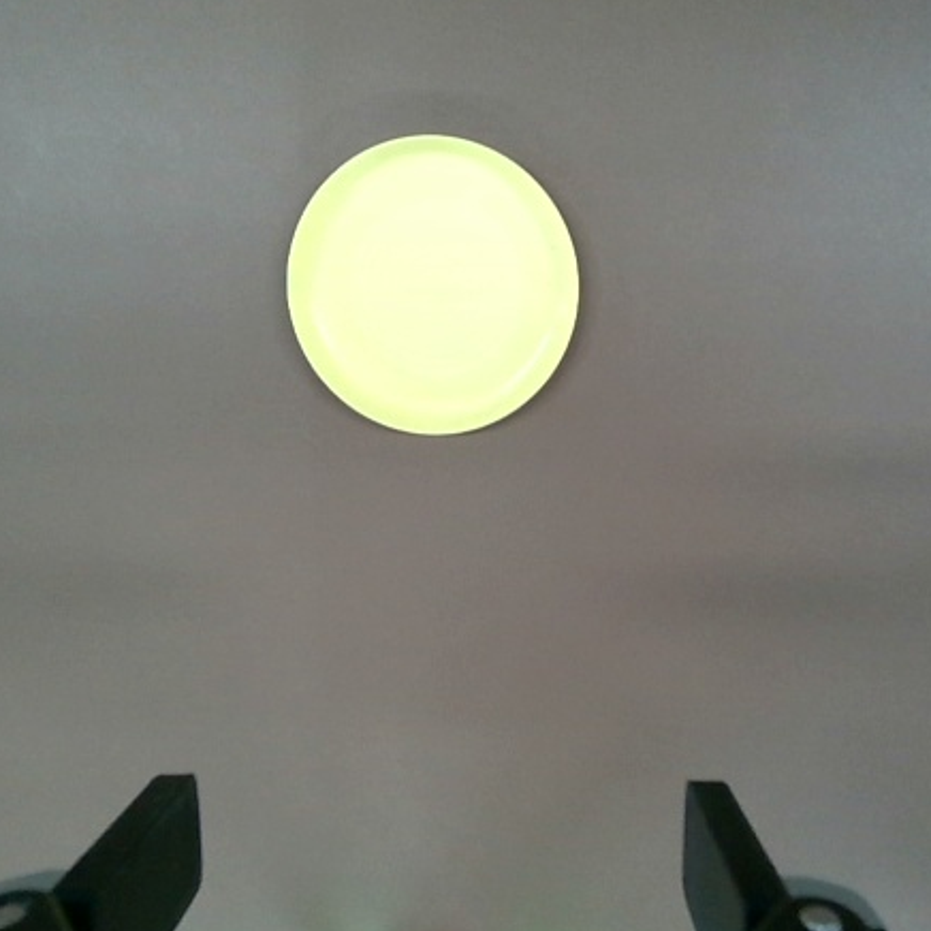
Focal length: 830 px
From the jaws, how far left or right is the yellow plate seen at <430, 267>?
Just about 34 mm to the left.
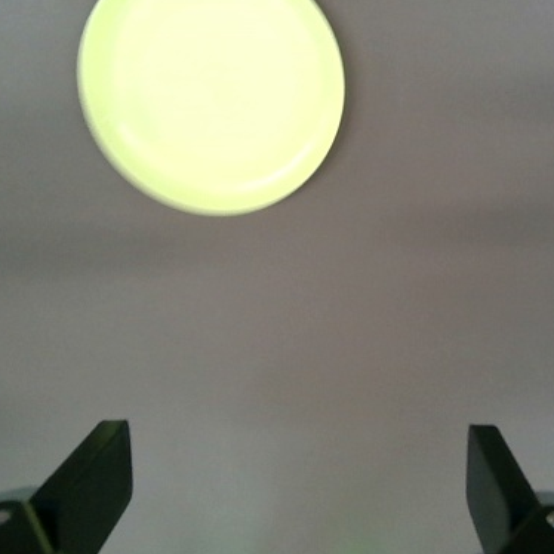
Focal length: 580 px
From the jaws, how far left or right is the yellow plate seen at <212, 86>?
Just about 82 mm to the left.
